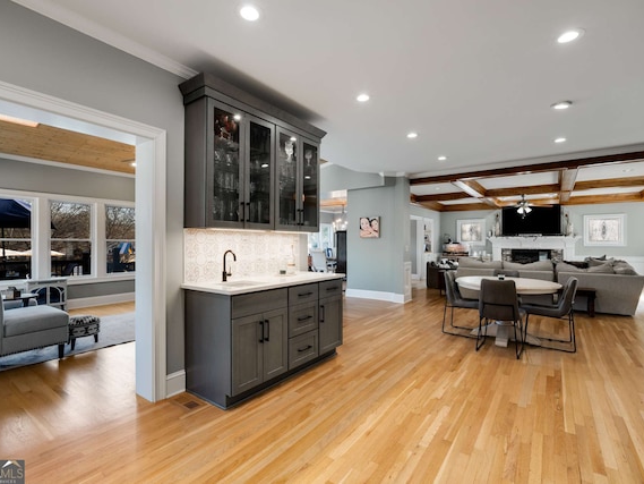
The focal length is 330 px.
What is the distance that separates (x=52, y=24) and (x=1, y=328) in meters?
2.85

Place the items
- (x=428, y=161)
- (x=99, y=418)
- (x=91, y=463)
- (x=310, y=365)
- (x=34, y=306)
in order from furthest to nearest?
(x=428, y=161)
(x=34, y=306)
(x=310, y=365)
(x=99, y=418)
(x=91, y=463)

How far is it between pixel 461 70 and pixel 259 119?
5.85 feet

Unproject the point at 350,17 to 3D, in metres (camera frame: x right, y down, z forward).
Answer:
(0.18, -1.43, 2.12)

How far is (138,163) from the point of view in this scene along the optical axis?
2.66m

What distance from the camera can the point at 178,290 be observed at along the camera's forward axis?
275cm

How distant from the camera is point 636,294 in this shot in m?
5.63

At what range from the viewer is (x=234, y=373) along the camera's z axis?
2466mm

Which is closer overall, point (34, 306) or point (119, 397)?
point (119, 397)

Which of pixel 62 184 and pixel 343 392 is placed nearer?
pixel 343 392

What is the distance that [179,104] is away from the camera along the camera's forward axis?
2749mm

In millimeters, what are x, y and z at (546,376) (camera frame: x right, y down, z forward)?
(2139, 1288, 3220)

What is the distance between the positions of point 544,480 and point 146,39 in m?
3.70

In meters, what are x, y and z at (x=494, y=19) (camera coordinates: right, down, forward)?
(1.10, -1.42, 2.15)

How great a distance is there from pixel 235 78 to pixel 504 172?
16.9 feet

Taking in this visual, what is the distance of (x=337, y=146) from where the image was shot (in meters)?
4.99

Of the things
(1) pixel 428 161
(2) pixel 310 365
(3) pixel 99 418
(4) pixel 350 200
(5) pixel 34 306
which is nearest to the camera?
(3) pixel 99 418

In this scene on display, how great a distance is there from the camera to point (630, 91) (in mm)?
3159

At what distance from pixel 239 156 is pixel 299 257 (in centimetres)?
158

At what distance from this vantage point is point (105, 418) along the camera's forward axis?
2.36 metres

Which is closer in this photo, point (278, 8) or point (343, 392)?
point (278, 8)

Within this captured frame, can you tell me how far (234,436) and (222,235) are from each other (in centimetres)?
172

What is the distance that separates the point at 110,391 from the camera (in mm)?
2792
